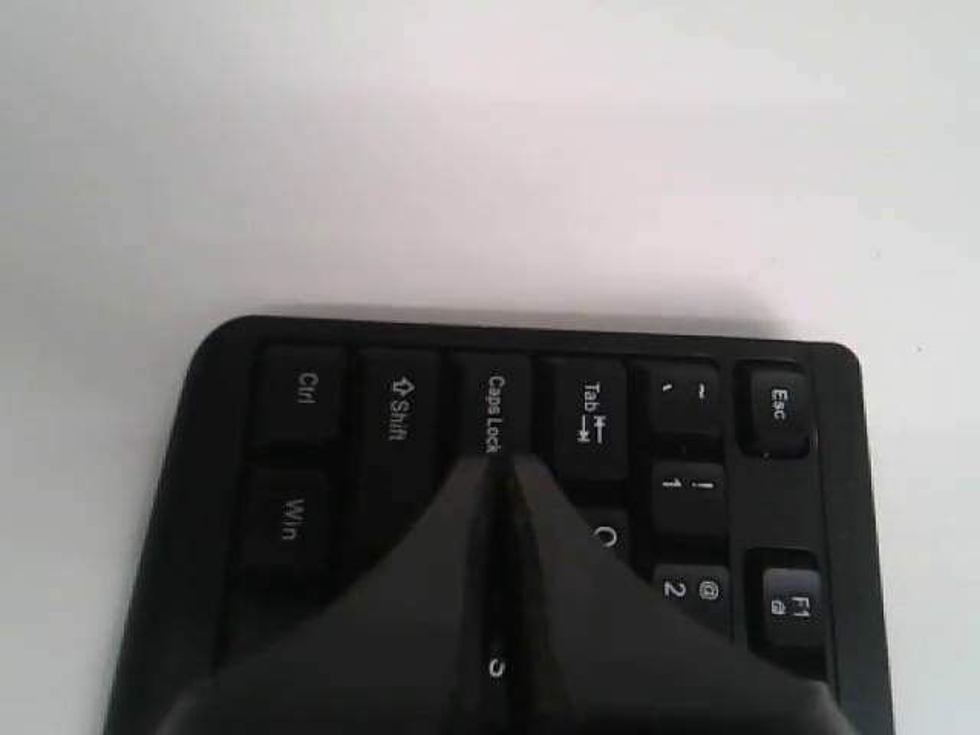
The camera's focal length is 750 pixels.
(1) How far apart sideways are the gripper tips and the keyboard at pixel (709, 455), and in what direction?
Solution: 4.3 centimeters right
(2) Is the gripper going to be short of the keyboard at pixel (709, 455) even after moving 2 centimeters in the direction it points?
Solution: yes
